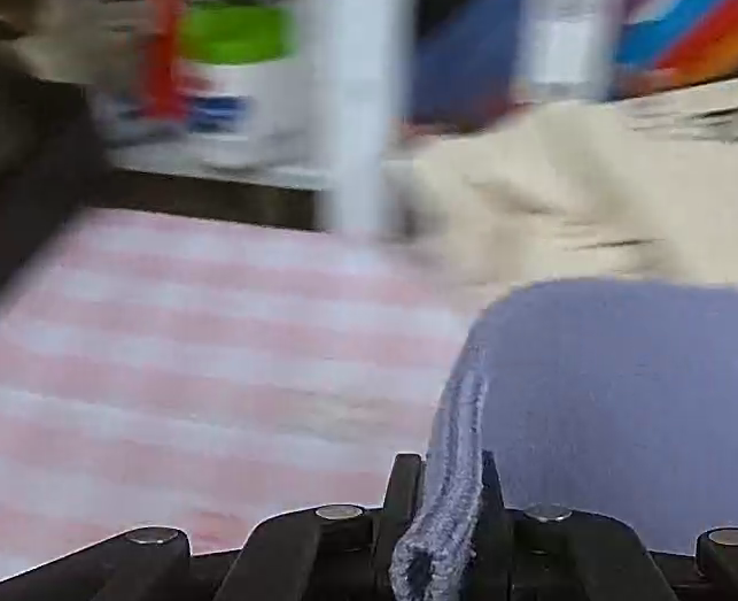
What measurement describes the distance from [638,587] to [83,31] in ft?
2.123

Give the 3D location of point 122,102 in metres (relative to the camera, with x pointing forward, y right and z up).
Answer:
(0.649, -0.198, 0.154)

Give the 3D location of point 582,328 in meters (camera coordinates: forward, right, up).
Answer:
(0.180, 0.046, -0.006)

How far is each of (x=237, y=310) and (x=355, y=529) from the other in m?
0.388

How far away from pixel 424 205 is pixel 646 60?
0.190 metres

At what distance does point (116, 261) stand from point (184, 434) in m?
0.162

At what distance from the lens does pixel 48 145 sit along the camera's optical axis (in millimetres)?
528

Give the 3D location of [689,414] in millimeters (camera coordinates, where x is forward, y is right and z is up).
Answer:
(171, 67, -25)

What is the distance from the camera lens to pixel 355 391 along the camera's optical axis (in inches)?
17.04

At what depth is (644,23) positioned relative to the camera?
1.688 feet

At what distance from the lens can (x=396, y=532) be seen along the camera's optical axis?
0.104 m

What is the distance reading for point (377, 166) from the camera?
1.703 feet

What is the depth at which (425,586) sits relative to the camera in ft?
0.320

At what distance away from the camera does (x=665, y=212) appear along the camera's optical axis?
464 mm

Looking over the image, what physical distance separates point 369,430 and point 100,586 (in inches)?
12.98

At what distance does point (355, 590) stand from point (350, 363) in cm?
35.4

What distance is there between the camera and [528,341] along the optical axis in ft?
0.579

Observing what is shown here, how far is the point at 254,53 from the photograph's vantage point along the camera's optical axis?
0.569 metres
